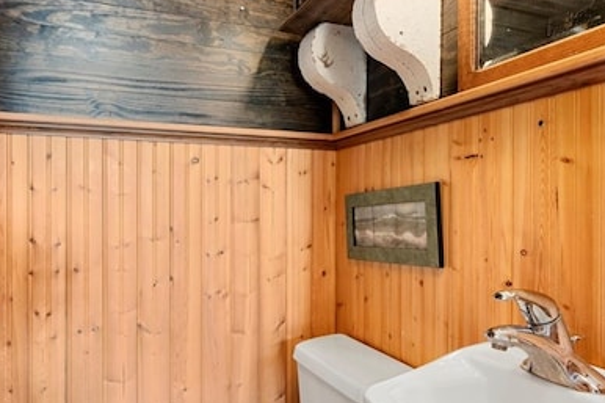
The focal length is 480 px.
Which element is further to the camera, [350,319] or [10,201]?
[350,319]

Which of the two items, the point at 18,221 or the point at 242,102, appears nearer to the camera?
the point at 18,221

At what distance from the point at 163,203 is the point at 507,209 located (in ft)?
3.36

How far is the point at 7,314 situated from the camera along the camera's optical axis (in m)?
1.38

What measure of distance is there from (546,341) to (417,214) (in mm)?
554

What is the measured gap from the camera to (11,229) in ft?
4.56

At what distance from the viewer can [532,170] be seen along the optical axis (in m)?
1.04

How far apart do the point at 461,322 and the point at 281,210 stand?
744 mm

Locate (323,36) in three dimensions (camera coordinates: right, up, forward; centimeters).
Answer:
(7, 54, 162)

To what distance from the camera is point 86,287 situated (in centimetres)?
146

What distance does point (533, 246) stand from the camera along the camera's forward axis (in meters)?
1.03

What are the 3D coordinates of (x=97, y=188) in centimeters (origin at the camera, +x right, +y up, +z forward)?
(-64, 4, 148)

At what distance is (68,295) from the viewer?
1442 mm

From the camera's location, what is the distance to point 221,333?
162 centimetres

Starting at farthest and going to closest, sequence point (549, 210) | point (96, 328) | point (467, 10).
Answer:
point (96, 328)
point (467, 10)
point (549, 210)

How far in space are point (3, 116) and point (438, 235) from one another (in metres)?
1.27

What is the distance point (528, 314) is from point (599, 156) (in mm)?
323

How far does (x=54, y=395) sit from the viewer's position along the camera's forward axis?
1418mm

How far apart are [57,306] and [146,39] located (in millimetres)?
893

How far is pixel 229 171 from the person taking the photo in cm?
164

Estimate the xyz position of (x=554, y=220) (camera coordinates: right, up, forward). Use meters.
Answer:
(0.51, -0.04, 0.99)

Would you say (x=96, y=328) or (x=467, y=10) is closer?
(x=467, y=10)

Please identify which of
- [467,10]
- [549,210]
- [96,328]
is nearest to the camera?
[549,210]
